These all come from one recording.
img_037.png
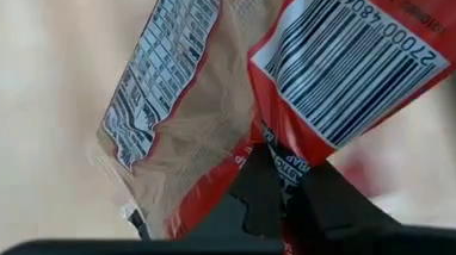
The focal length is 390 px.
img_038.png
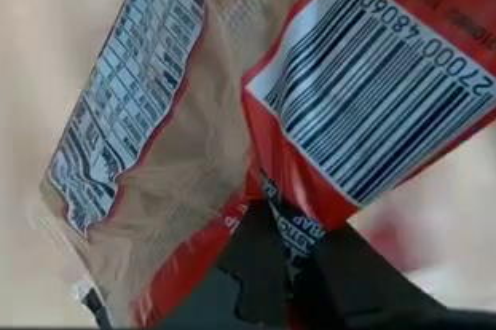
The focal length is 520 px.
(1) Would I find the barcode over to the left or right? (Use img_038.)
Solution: Right.
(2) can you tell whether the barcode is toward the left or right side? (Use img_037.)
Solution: Right.
